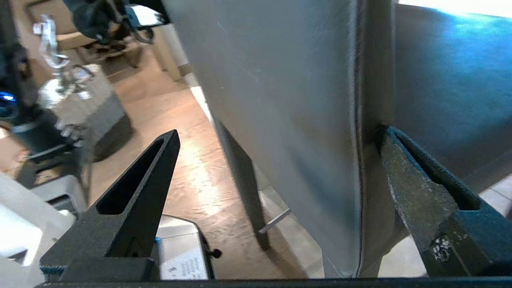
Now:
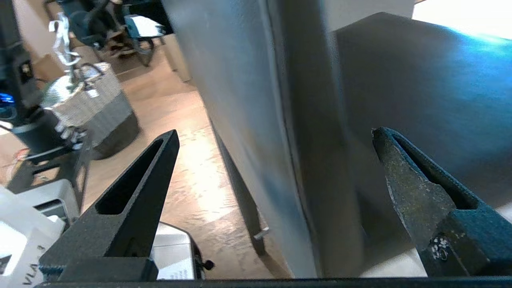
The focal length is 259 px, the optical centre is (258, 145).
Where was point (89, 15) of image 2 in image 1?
[91, 7]
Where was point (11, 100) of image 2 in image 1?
[11, 98]
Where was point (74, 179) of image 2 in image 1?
[79, 174]
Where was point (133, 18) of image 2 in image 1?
[133, 7]
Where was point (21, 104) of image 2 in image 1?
[21, 102]
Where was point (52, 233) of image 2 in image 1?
[64, 226]
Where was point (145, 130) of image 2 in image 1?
[138, 131]
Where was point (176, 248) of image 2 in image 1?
[184, 238]
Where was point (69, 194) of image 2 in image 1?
[77, 189]
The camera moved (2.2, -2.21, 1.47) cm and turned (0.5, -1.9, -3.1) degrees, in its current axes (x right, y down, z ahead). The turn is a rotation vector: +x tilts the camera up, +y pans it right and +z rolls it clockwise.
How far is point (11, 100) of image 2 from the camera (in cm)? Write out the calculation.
Same point in image 1: (11, 98)
Lens distortion: small
With the camera's turn undone = (11, 98) rotated by (-0.5, 1.9, 3.1) degrees = (30, 89)
Disparity in x = 30 - 11 = 19 px
Pixels from centre = 30 - 258 = -228 px
Depth = (focal length * move right - pixels from centre * move ahead) / disparity = (259 * 2.2 - (-228) * 1.47) / 19 = (569.8 - (-335.16)) / 19 = 904.96 / 19 = 47.6 cm
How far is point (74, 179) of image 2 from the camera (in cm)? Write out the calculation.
Same point in image 1: (79, 174)
Lens distortion: small
With the camera's turn undone = (79, 174) rotated by (-0.5, 1.9, 3.1) degrees = (90, 166)
Disparity in x = 90 - 74 = 16 px
Pixels from centre = 90 - 258 = -168 px
Depth = (focal length * move right - pixels from centre * move ahead) / disparity = (259 * 2.2 - (-168) * 1.47) / 16 = (569.8 - (-246.96)) / 16 = 816.76 / 16 = 51.0 cm
